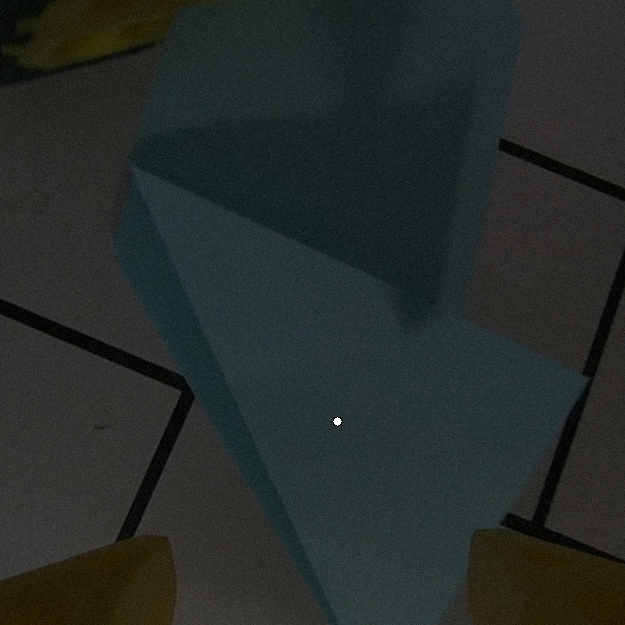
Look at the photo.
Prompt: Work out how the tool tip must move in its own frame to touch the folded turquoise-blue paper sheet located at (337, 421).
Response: right 0 cm / up 1 cm / forward 3 cm

